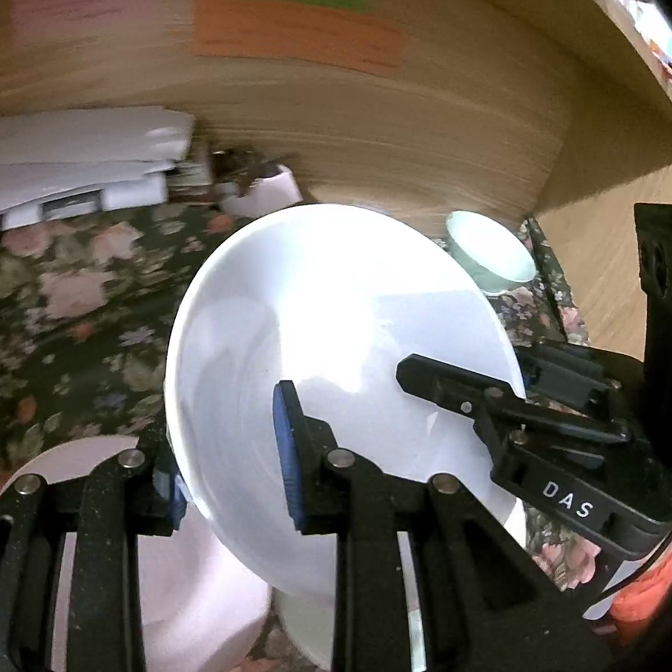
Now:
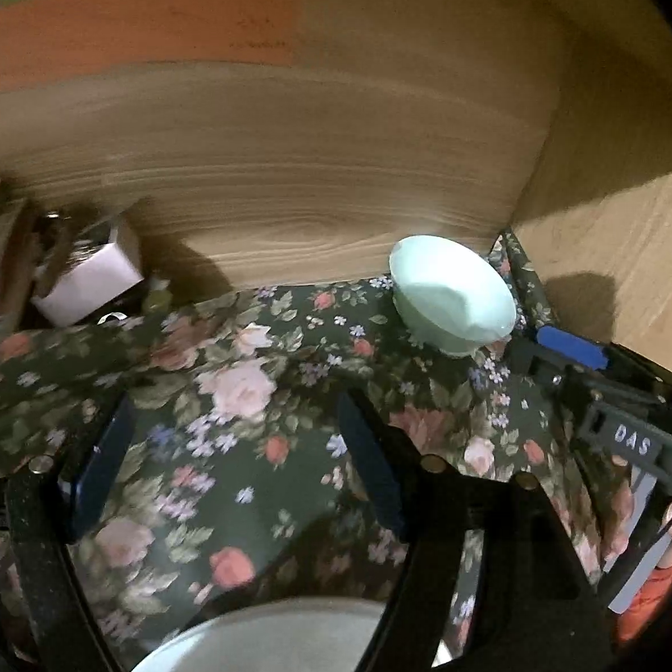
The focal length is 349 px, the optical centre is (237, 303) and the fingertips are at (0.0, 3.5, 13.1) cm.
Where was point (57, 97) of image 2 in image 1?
[246, 69]
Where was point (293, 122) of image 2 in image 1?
[392, 117]
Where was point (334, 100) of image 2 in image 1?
[418, 105]
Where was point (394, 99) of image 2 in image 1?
[458, 109]
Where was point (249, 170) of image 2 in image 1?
[361, 145]
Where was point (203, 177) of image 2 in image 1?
[332, 145]
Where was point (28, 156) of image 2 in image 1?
[213, 106]
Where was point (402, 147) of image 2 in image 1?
[461, 144]
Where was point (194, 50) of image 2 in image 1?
[337, 59]
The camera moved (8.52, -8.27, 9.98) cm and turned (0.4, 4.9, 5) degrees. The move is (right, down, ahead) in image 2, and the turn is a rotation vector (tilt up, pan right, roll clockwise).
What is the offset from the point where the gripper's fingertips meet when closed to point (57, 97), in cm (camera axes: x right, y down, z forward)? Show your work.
In image 1: (246, 69)
Lens distortion: too large to triangulate
Estimated depth ≈ 17.9 cm
Right of the camera ≈ -12.0 cm
Down from the camera ≈ -13.7 cm
From the fingertips = (right, down, depth) − fingertips = (-12.0, -13.7, 17.9) − (0.0, 3.5, 13.1) = (-12.0, -17.2, 4.8) cm
Would closing now pinch that exact spot? no
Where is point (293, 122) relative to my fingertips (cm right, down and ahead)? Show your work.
In image 1: (392, 117)
Lens distortion: too large to triangulate
Estimated depth ≈ 22.9 cm
Right of the camera ≈ 4.1 cm
Down from the camera ≈ -13.3 cm
From the fingertips = (right, down, depth) − fingertips = (4.1, -13.3, 22.9) − (0.0, 3.5, 13.1) = (4.1, -16.8, 9.8) cm
Would closing now pinch that exact spot? no
